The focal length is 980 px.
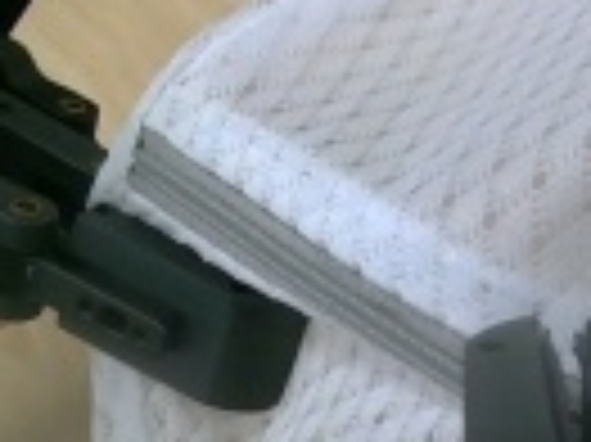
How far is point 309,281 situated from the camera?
0.129 m

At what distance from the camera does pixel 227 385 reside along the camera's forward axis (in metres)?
0.137

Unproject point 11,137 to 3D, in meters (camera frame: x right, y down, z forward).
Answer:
(-0.042, -0.012, 0.163)

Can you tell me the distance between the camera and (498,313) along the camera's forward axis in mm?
105

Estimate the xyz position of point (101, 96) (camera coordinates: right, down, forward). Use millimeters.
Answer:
(-65, -42, 368)

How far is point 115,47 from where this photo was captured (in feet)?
1.241

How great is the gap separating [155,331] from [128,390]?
1.7cm

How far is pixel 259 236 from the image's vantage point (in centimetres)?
13.1

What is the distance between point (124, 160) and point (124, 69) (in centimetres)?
22.8

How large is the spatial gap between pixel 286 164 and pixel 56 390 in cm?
19.8

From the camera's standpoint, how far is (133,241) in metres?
0.137

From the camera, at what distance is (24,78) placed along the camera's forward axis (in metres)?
0.180

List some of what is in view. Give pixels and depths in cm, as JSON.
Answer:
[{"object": "zipper strip", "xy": [290, 263], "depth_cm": 12.9}]

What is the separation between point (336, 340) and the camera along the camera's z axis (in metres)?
0.127
